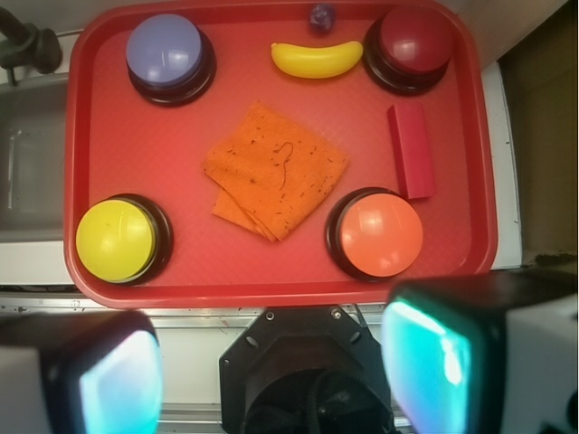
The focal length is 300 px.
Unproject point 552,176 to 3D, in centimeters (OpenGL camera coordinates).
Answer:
(27.2, 4.4, -26.7)

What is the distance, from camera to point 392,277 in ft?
0.922

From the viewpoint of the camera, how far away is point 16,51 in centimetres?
28.3

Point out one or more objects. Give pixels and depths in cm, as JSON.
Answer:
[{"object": "yellow button", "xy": [116, 240], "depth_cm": 25.6}, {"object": "dark red button", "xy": [414, 43], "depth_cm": 26.9}, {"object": "yellow banana", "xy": [317, 60], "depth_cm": 28.7}, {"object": "red block", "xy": [412, 149], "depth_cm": 28.4}, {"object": "folded orange cloth", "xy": [274, 170], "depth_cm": 29.1}, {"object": "small purple ball", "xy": [322, 15], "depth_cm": 29.7}]

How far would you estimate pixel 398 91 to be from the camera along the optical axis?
29.8 cm

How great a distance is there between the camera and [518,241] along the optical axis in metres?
0.305

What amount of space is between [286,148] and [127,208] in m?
0.157

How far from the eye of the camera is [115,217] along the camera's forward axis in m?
0.258

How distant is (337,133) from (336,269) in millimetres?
138

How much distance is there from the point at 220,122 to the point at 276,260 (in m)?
0.153

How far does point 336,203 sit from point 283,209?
0.173 feet

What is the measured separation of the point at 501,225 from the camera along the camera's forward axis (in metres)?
0.305

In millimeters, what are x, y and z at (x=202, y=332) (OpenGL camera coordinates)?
(-75, -114, -303)

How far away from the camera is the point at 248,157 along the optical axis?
0.294 metres

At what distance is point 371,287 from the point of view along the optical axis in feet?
0.932
